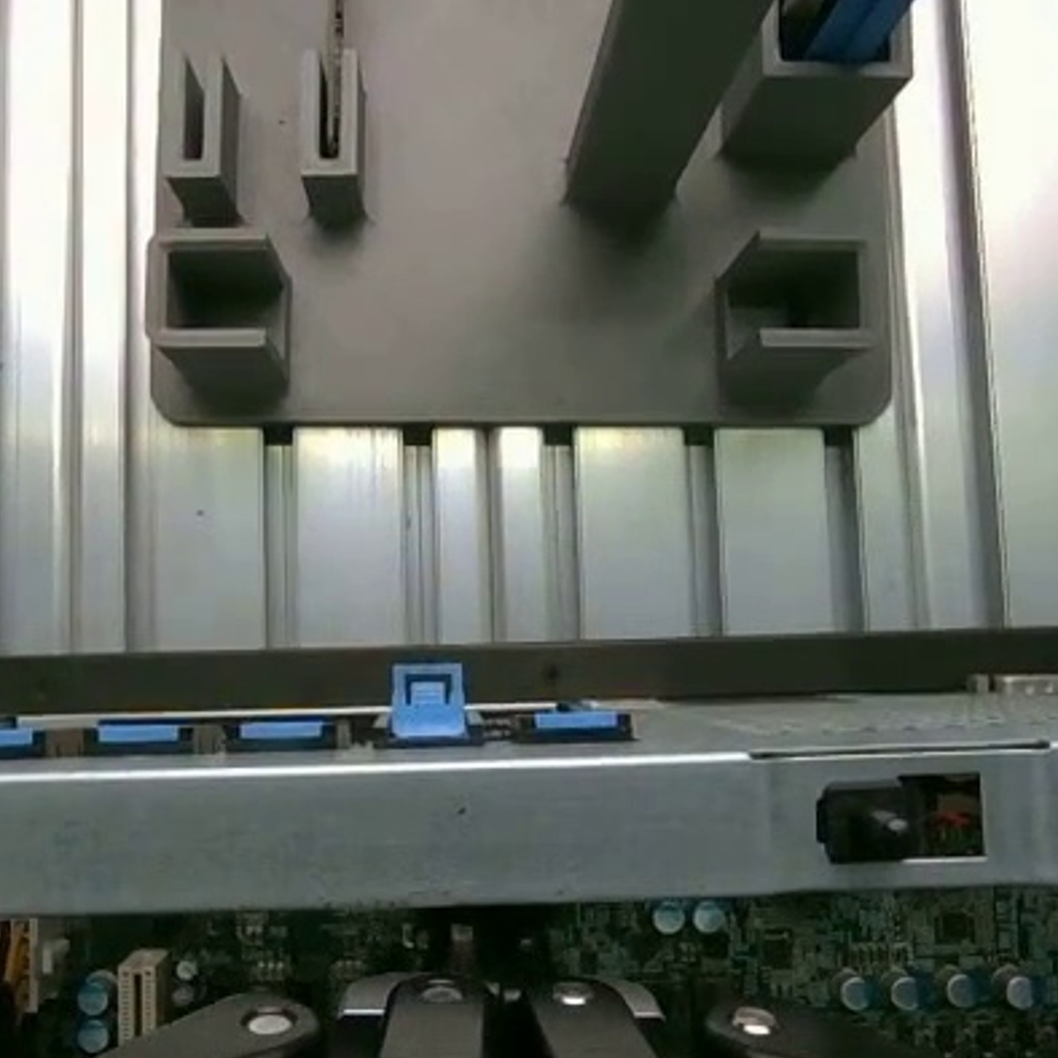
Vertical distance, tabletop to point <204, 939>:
0.8 in
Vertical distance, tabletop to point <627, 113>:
2.0 in
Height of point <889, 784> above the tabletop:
6.8 in
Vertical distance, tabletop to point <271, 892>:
6.8 in
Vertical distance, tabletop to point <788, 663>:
0.7 in
